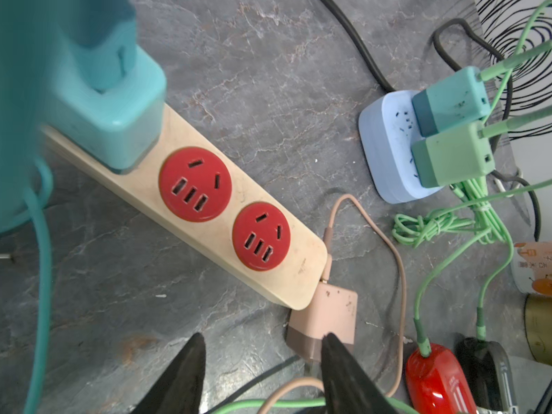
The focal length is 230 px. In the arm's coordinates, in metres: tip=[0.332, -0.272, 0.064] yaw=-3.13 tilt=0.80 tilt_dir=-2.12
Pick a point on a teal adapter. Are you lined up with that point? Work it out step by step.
Teal adapter: pixel (108, 118)
Going straight down, the gripper lands at: (220, 311)
Gap right in the image ~ -0.059 m
Gap up in the image ~ 0.065 m
Image right, in the arm's axes = (cos(yaw), sin(yaw)) = (cos(-3.13), sin(-3.13)) = (-1.000, -0.012)
Image up, in the arm's axes = (-sin(yaw), cos(yaw)) = (0.012, -1.000)
Move = gap right * image right + gap up * image up = -0.059 * (-1.000, -0.012) + 0.065 * (0.012, -1.000) = (0.060, -0.064) m
Target = tip + move = (0.332, -0.272) + (0.060, -0.064) = (0.392, -0.336) m
Distance to move = sqrt(0.060**2 + (-0.064)**2) = 0.088 m
Lined up (within 0.02 m)? 0.088 >= 0.02, so no
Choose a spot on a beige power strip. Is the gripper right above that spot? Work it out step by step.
Beige power strip: pixel (150, 186)
Going straight down, the gripper lands at: (220, 311)
Gap right in the image ~ -0.046 m
Gap up in the image ~ 0.062 m
Image right, in the arm's axes = (cos(yaw), sin(yaw)) = (cos(-3.13), sin(-3.13)) = (-1.000, -0.012)
Image up, in the arm's axes = (-sin(yaw), cos(yaw)) = (0.012, -1.000)
Move = gap right * image right + gap up * image up = -0.046 * (-1.000, -0.012) + 0.062 * (0.012, -1.000) = (0.047, -0.061) m
Target = tip + move = (0.332, -0.272) + (0.047, -0.061) = (0.379, -0.333) m
Distance to move = sqrt(0.047**2 + (-0.061)**2) = 0.077 m
Lined up (within 0.02 m)? 0.077 >= 0.02, so no
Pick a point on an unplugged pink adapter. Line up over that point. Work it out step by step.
Unplugged pink adapter: pixel (324, 315)
Going straight down, the gripper lands at: (220, 311)
Gap right in the image ~ 0.059 m
Gap up in the image ~ -0.004 m
Image right, in the arm's axes = (cos(yaw), sin(yaw)) = (cos(-3.13), sin(-3.13)) = (-1.000, -0.012)
Image up, in the arm's axes = (-sin(yaw), cos(yaw)) = (0.012, -1.000)
Move = gap right * image right + gap up * image up = 0.059 * (-1.000, -0.012) + (-0.004) * (0.012, -1.000) = (-0.059, 0.003) m
Target = tip + move = (0.332, -0.272) + (-0.059, 0.003) = (0.273, -0.269) m
Distance to move = sqrt((-0.059)**2 + 0.003**2) = 0.059 m
Lined up already (within 0.02 m)? 0.059 >= 0.02, so no
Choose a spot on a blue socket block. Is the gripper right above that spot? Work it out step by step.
Blue socket block: pixel (387, 150)
Going straight down, the gripper lands at: (220, 311)
Gap right in the image ~ 0.140 m
Gap up in the image ~ 0.118 m
Image right, in the arm's axes = (cos(yaw), sin(yaw)) = (cos(-3.13), sin(-3.13)) = (-1.000, -0.012)
Image up, in the arm's axes = (-sin(yaw), cos(yaw)) = (0.012, -1.000)
Move = gap right * image right + gap up * image up = 0.140 * (-1.000, -0.012) + 0.118 * (0.012, -1.000) = (-0.139, -0.120) m
Target = tip + move = (0.332, -0.272) + (-0.139, -0.120) = (0.193, -0.392) m
Distance to move = sqrt((-0.139)**2 + (-0.120)**2) = 0.184 m
Lined up (within 0.02 m)? 0.184 >= 0.02, so no
